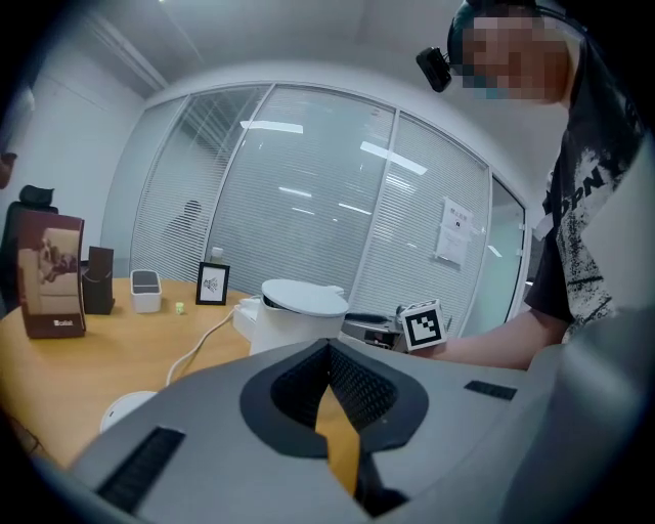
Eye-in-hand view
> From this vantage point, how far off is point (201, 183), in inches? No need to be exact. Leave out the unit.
36
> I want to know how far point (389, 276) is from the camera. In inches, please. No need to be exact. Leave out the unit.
40
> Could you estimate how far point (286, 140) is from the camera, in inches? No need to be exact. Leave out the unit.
36
